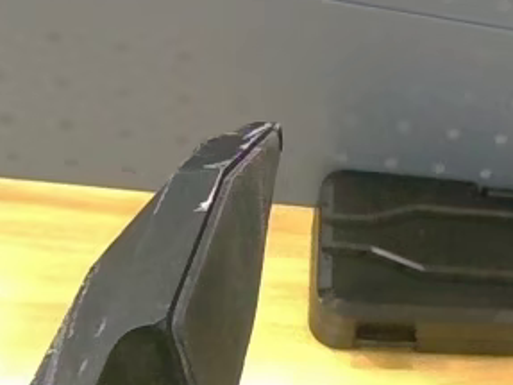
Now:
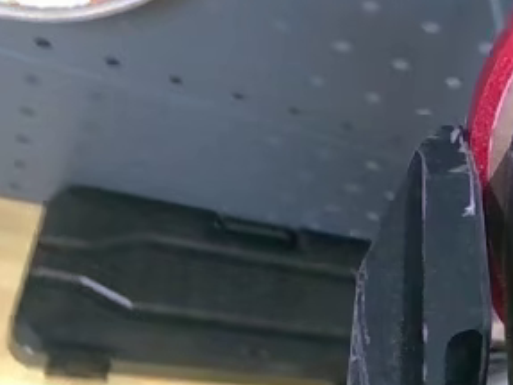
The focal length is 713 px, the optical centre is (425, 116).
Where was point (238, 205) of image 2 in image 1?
[502, 158]
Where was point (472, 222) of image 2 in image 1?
on the gripper
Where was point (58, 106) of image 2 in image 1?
[337, 52]
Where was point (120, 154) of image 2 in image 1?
[391, 108]
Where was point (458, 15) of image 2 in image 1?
out of view
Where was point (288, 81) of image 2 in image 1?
out of view
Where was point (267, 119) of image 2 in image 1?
out of view
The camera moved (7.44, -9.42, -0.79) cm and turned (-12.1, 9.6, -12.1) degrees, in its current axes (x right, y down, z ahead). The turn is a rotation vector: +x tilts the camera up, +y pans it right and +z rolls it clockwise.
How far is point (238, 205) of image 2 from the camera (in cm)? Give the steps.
Same point in image 1: (502, 158)
Lens distortion: small
Without the rotation = (502, 158) rotated by (12.1, -9.6, 12.1) degrees = (388, 10)
Disparity in y = 10 - 205 = -195 px
Pixels from centre = 10 - 116 = -106 px
Depth = (focal length * move down - pixels from centre * move ahead) / disparity = (713 * (-9.42) - (-106) * (-0.79)) / (-195) = (-6716.46 - 83.74) / (-195) = -6800.2 / (-195) = 34.9 cm
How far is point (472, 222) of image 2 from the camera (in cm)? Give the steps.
Same point in image 1: it moves with the camera, so can't triangulate
Depth by eye ≈ 9.9 cm
